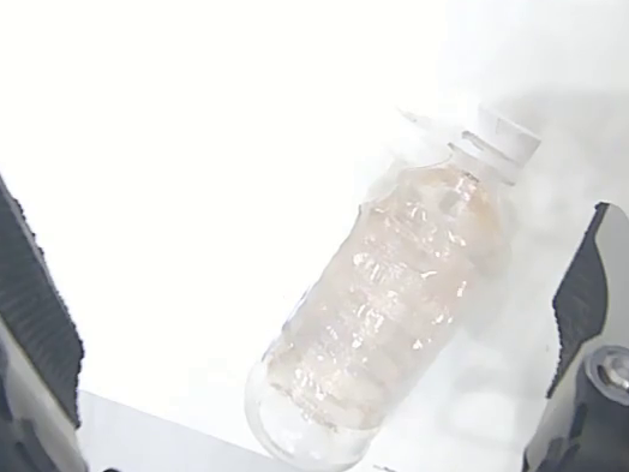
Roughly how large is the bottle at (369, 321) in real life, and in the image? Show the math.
Physical size ≈ 21.4 cm
Edges: (273, 454), (513, 124)
Size in the image = √((513 - 273)² + (454 - 124)²) = 408 px
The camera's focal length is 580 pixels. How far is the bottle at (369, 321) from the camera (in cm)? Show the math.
Distance from the camera = focal length · physical size / size in the image = 580 · 21.4 / 408 = 30.4 cm
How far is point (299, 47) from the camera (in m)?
0.28
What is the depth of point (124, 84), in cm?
31.4
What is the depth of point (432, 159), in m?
0.28
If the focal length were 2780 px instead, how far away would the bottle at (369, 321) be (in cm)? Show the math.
Distance from the camera = focal length · physical size / size in the image = 2780 · 21.4 / 408 = 145.8 cm
